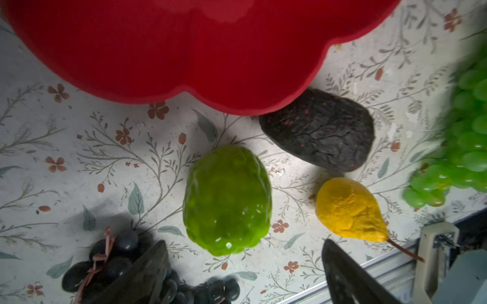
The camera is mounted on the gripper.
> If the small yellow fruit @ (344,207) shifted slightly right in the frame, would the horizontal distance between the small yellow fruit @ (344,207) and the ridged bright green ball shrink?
no
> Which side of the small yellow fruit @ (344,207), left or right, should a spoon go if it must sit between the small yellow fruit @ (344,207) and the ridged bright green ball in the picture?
left
